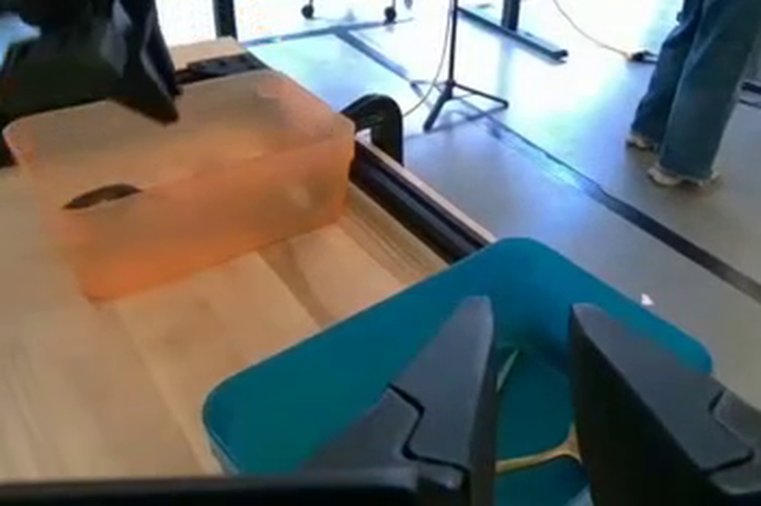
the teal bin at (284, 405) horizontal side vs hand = left
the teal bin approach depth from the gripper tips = 153 millimetres
